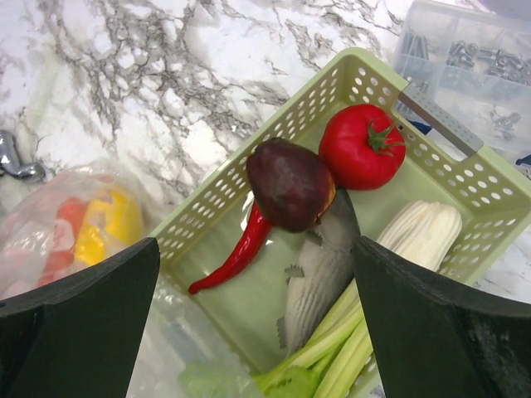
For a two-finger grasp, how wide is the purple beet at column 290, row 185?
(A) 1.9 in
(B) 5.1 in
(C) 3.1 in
(C) 3.1 in
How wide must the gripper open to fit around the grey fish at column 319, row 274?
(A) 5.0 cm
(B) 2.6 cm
(A) 5.0 cm
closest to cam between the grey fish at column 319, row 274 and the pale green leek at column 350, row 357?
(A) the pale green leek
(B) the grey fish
(A) the pale green leek
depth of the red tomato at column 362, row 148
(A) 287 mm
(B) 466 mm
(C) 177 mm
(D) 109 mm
(A) 287 mm
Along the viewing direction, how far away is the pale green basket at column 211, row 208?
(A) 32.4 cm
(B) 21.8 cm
(A) 32.4 cm
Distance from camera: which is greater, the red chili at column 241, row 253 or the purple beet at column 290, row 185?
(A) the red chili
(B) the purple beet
(A) the red chili
